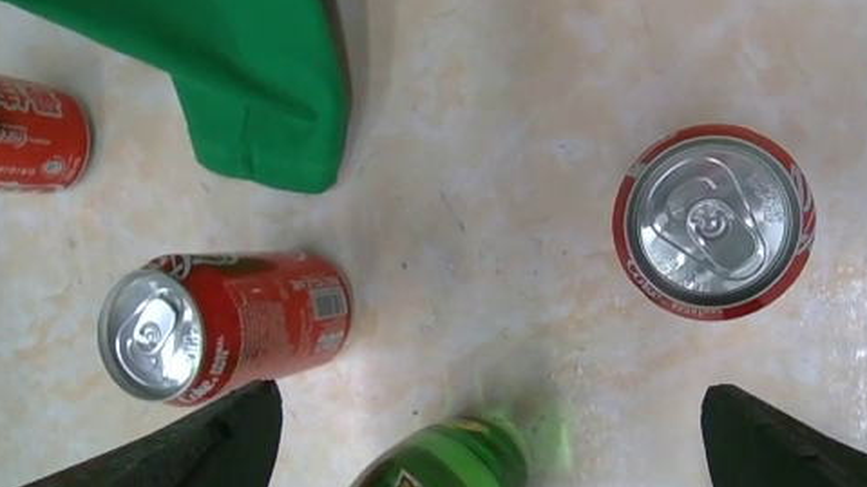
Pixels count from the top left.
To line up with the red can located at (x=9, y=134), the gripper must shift left.
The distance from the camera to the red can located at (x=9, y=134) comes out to 0.374 meters.
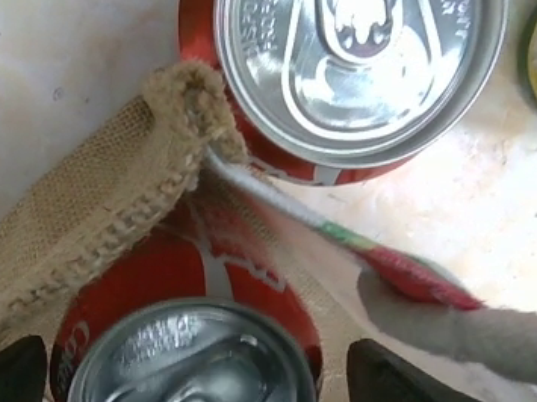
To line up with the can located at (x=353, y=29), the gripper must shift right.
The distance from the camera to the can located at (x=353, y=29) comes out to 0.106 meters.
